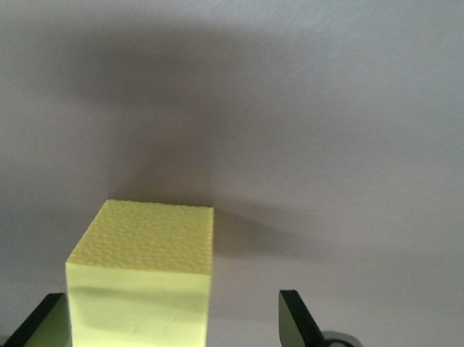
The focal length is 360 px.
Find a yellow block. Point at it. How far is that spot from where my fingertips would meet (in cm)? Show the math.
Where the fingertips would meet: pixel (173, 297), depth ≈ 16.4 cm
Yellow block: pixel (138, 269), depth ≈ 14.4 cm
Forward = object depth - fingertip depth = 14.4 - 16.4 = -2.0 cm
Right of the fingertips ≈ -1.3 cm
Down from the fingertips ≈ -1.9 cm
Total distance = sqrt(forward^2 + right^2 + down^2) = sqrt((-2.0)^2 + (-1.3)^2 + (-1.9)^2) = 3.0 cm
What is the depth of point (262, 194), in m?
0.193
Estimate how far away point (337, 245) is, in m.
0.201
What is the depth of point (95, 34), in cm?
16.9
